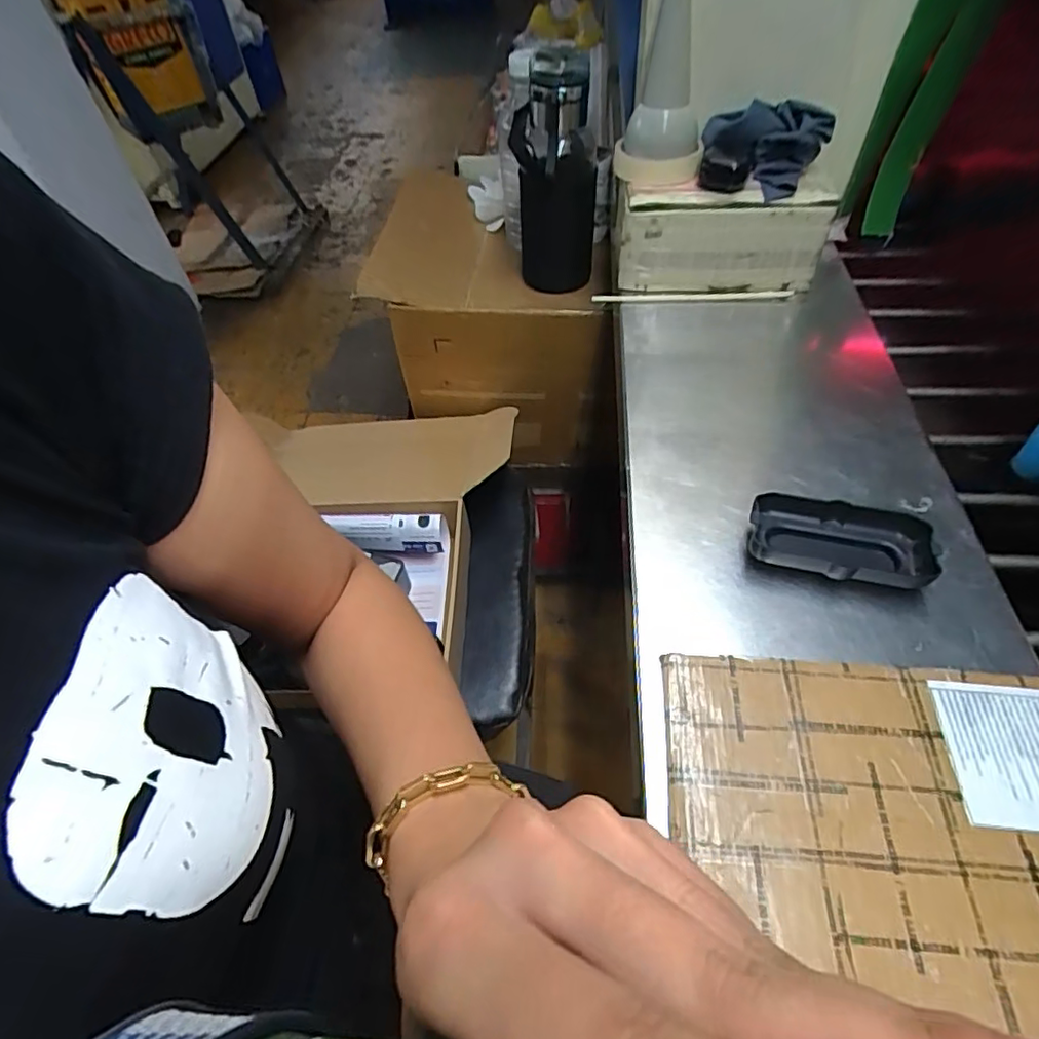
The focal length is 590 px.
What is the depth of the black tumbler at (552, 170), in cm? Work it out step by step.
Opposite edges: (546, 45), (563, 293)
True size ≈ 29.6 cm
Size in pixels = √((563 - 546)² + (293 - 45)²) = 249 px
Depth = focal length · true size / size in pixels = 590 · 29.6 / 249 = 70.1 cm
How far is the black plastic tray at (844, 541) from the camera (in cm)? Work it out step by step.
Opposite edges: (747, 531), (940, 566)
True size ≈ 13.0 cm
Size in pixels = √((940 - 747)² + (566 - 531)²) = 196 px
Depth = focal length · true size / size in pixels = 590 · 13.0 / 196 = 39.1 cm
